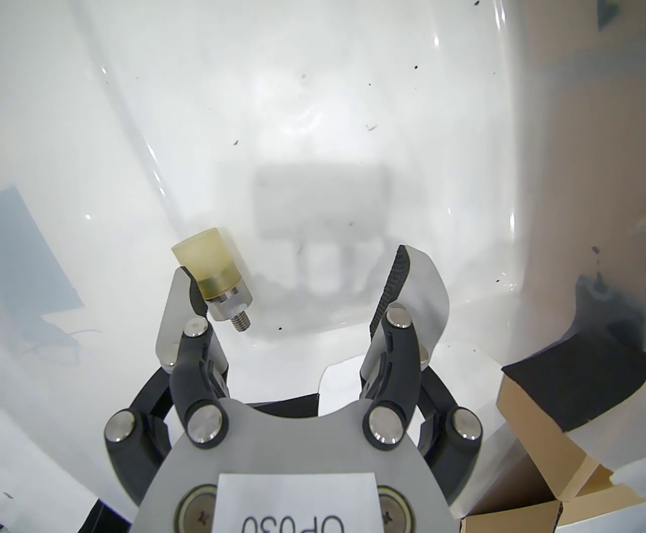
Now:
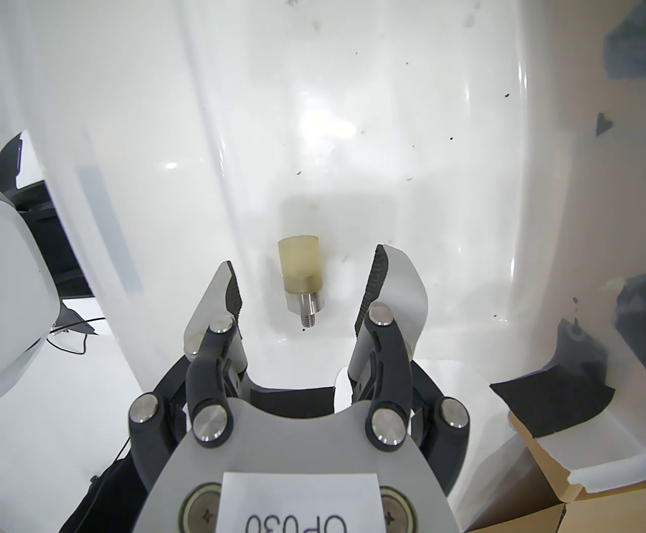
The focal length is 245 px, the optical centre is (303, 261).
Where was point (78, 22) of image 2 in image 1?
out of view
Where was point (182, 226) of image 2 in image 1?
[117, 230]
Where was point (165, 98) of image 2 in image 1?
[66, 79]
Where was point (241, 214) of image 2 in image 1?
[180, 205]
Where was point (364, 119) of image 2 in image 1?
[304, 61]
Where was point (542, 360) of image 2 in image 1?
[560, 328]
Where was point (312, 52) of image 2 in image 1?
out of view
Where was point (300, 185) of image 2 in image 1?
[242, 159]
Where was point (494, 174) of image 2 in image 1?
[478, 108]
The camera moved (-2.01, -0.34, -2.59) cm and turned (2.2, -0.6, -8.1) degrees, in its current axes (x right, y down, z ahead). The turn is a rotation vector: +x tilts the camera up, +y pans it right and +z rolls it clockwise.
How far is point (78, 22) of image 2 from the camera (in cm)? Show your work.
Match in image 1: out of view, so can't triangulate
Depth by eye: about 13.9 cm
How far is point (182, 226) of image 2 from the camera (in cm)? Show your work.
Match in image 1: (117, 230)
Lens distortion: small
With the camera's turn undone = (117, 230) rotated by (-2.2, 0.6, 8.1) degrees = (128, 214)
Disparity in x = 128 - 182 = -54 px
Pixels from centre = 128 - 303 = -175 px
Depth = (focal length * move right - pixels from centre * move ahead) / disparity = (245 * (-2.01) - (-175) * (-2.59)) / (-54) = (-492.45 - 453.25) / (-54) = -945.7 / (-54) = 17.5 cm
